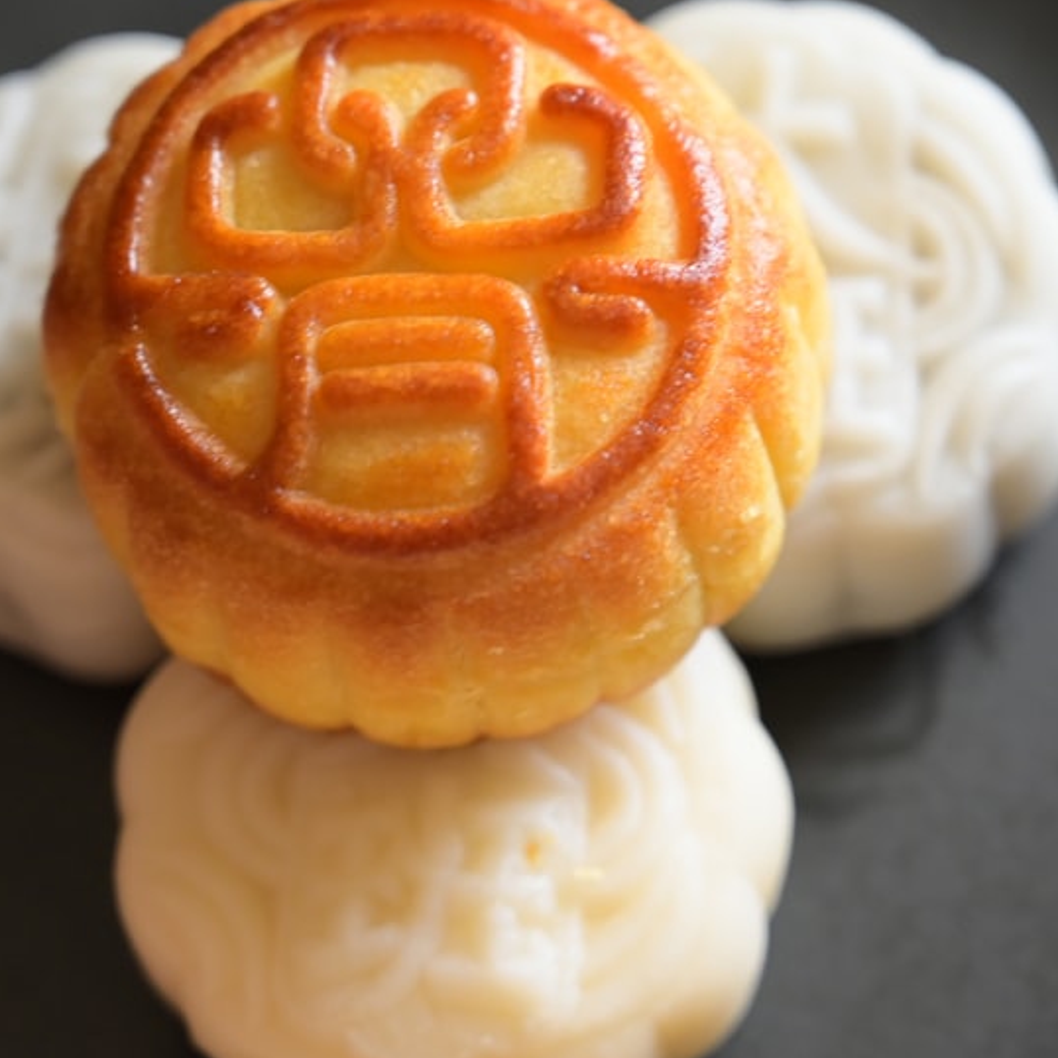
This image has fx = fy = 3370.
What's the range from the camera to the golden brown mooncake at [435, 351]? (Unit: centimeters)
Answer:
Roughly 26 cm.
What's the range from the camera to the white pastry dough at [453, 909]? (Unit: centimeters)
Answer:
Roughly 27 cm.
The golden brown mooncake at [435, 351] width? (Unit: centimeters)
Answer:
My estimate is 6 cm.
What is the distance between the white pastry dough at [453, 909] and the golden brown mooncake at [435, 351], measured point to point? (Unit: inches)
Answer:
2 in
